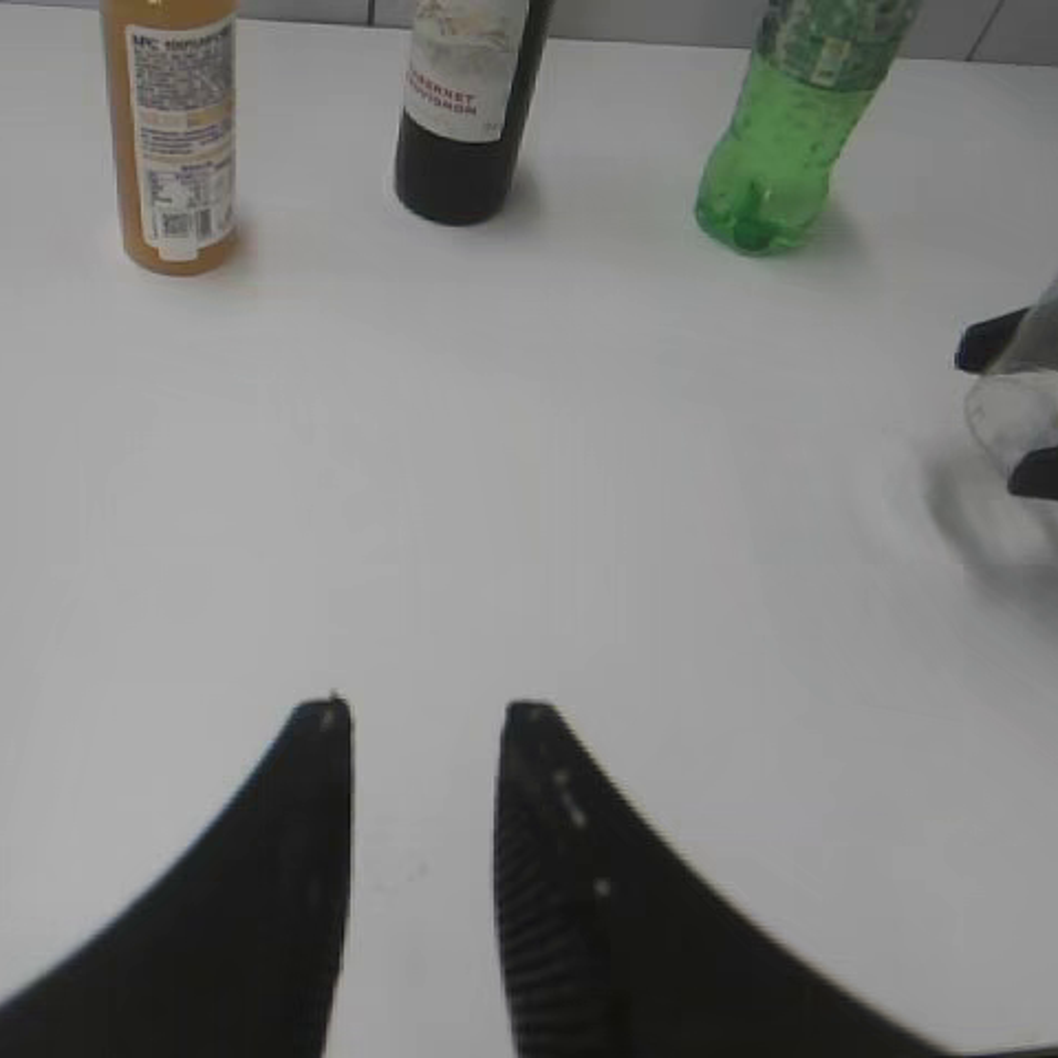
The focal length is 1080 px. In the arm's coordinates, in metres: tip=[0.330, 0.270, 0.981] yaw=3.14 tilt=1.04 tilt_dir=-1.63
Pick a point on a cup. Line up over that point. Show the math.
Cup: pixel (1043, 375)
Spot straight below the gripper: below the picture
Error right in the picture ≈ 0.220 m
Error up in the picture ≈ 0.204 m
Picture right, in the arm's axes = (cos(yaw), sin(yaw)) = (cos(3.14), sin(3.14)) = (-1.000, 0.002)
Picture up, in the arm's axes = (-sin(yaw), cos(yaw)) = (-0.002, -1.000)
Move = error right * picture right + error up * picture up = 0.220 * (-1.000, 0.002) + 0.204 * (-0.002, -1.000) = (-0.220, -0.204) m
Target = tip + move = (0.330, 0.270) + (-0.220, -0.204) = (0.110, 0.066) m
Distance to move = sqrt((-0.220)^2 + (-0.204)^2) = 0.300 m
Lined up before moving (within 0.02 m)? 0.300 >= 0.02, so no
